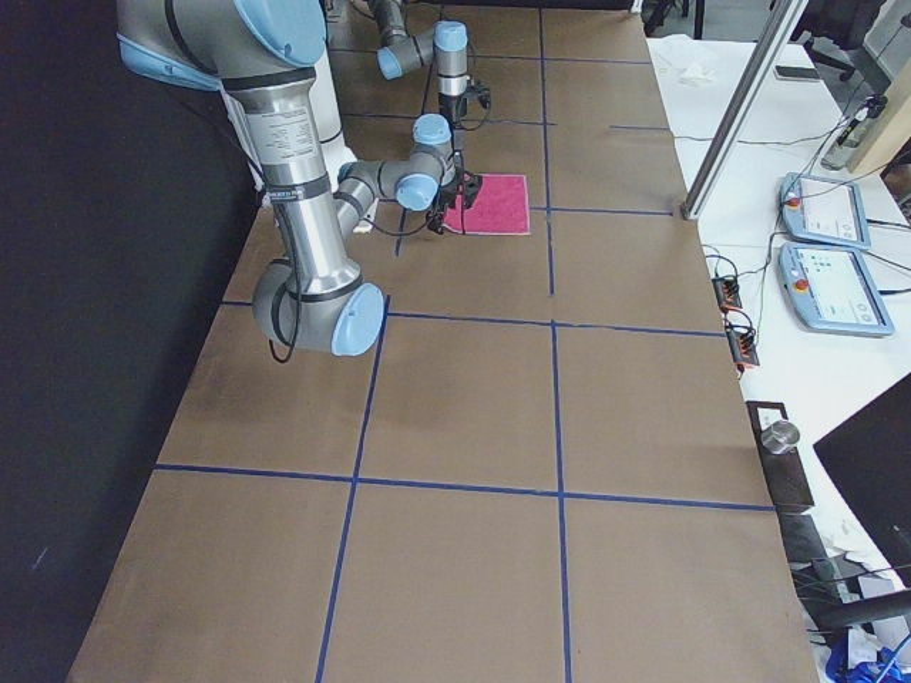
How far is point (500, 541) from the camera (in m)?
0.96
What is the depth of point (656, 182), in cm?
153.8
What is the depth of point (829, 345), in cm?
132.6
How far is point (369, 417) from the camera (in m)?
1.10
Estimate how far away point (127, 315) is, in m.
1.05
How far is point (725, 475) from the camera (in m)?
1.03
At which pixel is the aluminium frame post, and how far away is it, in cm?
(779, 34), 102.5 cm
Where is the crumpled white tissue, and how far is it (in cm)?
(696, 78), 203.8 cm
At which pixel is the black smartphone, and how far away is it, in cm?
(787, 71), 205.2 cm
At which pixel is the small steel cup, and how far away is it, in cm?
(780, 437), 109.7 cm
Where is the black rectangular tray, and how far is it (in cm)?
(789, 485), 105.8 cm
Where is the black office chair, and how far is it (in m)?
(846, 26), 2.976 m
